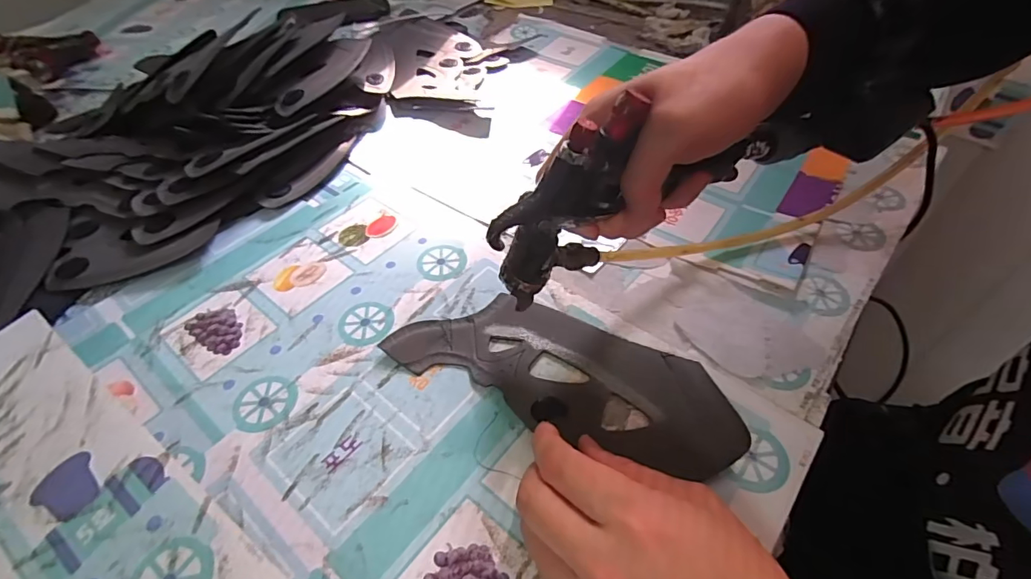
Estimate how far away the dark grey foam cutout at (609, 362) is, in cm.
32.5
